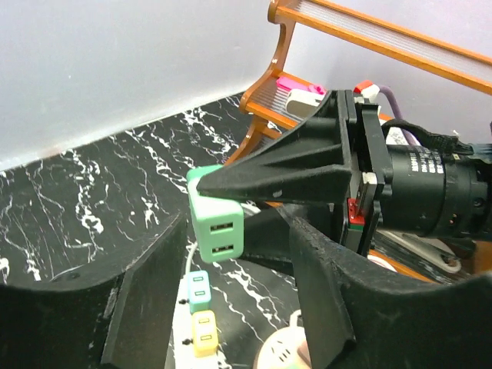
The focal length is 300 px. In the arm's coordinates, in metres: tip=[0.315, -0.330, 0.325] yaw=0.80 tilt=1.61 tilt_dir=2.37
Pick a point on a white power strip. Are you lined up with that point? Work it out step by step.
White power strip: at (180, 327)
Going straight down, the gripper lands at: (229, 250)
Gap right in the image ≈ -0.026 m
Gap up in the image ≈ 0.034 m (as if seen from straight overhead; perspective puts the point's pixel below the landing spot)
Image right, in the arm's axes = (cos(yaw), sin(yaw)) = (cos(0.80), sin(0.80)) = (0.697, 0.717)
Image up, in the arm's axes = (-sin(yaw), cos(yaw)) = (-0.717, 0.697)
Move = gap right × image right + gap up × image up = -0.026 × (0.697, 0.717) + 0.034 × (-0.717, 0.697) = (-0.042, 0.005) m
New position = tip + move = (0.315, -0.330) + (-0.042, 0.005) = (0.273, -0.325) m
Length of the move = √((-0.042)² + 0.005²) = 0.042 m
Lined up (within 0.02 m)? 0.042 ≥ 0.02, so no
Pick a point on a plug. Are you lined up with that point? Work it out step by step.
Plug: at (198, 284)
Going straight down, the gripper lands at: (229, 250)
Gap right in the image ≈ -0.010 m
Gap up in the image ≈ 0.069 m (as if seen from straight overhead; perspective puts the point's pixel below the landing spot)
Image right, in the arm's axes = (cos(yaw), sin(yaw)) = (cos(0.80), sin(0.80)) = (0.697, 0.717)
Image up, in the arm's axes = (-sin(yaw), cos(yaw)) = (-0.717, 0.697)
Move = gap right × image right + gap up × image up = -0.010 × (0.697, 0.717) + 0.069 × (-0.717, 0.697) = (-0.056, 0.041) m
New position = tip + move = (0.315, -0.330) + (-0.056, 0.041) = (0.259, -0.289) m
Length of the move = √((-0.056)² + 0.041²) = 0.069 m
Lined up (within 0.02 m)? 0.069 ≥ 0.02, so no
